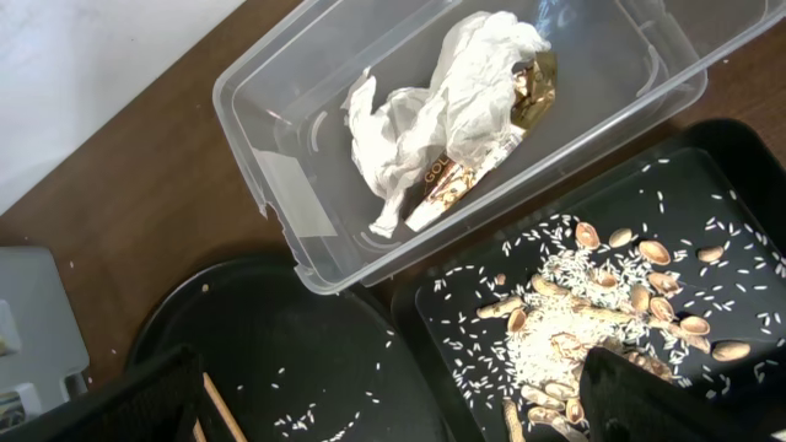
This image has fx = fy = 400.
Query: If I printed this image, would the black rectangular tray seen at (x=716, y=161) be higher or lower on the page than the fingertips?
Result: higher
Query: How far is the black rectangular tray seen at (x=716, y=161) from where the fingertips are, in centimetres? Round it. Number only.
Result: 31
